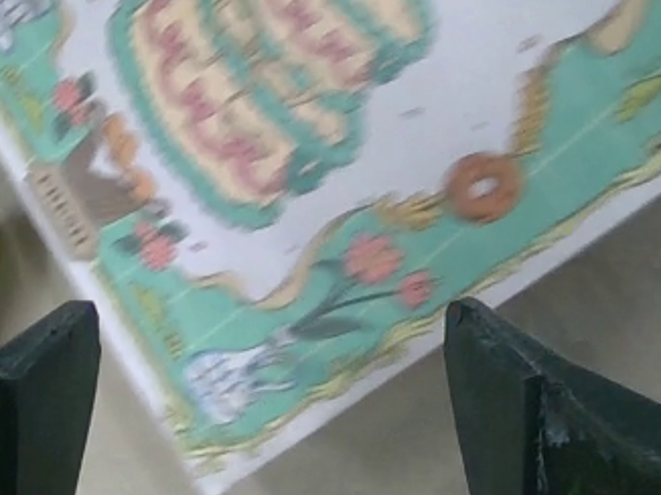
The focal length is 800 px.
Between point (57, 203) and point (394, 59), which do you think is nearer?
point (394, 59)

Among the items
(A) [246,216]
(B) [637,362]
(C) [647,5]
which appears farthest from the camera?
(B) [637,362]

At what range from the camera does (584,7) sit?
0.22 metres

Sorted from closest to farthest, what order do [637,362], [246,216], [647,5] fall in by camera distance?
[647,5] → [246,216] → [637,362]

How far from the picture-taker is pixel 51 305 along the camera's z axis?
35.6cm

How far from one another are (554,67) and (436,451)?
182mm

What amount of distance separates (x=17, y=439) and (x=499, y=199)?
152 millimetres

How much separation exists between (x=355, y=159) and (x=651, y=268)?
18.7cm

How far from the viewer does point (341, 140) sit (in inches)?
9.05

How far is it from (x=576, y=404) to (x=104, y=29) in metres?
0.21

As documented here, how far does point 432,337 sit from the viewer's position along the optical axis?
224 millimetres

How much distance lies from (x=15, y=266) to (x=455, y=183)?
0.23 m

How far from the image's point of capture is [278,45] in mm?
237

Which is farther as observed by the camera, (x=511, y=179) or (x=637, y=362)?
(x=637, y=362)

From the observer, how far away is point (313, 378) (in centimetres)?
23.1

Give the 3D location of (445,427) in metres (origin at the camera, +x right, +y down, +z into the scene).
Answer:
(0.048, 0.076, 0.342)

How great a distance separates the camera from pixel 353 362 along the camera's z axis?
0.750 ft

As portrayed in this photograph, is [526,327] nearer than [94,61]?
No

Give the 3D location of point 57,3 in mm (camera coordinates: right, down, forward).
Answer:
(-92, -82, 260)

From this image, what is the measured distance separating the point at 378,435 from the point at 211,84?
0.17 meters

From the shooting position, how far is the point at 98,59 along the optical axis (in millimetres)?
256

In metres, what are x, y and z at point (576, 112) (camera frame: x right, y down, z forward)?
(0.066, -0.036, 0.217)

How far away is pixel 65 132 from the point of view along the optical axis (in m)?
0.26
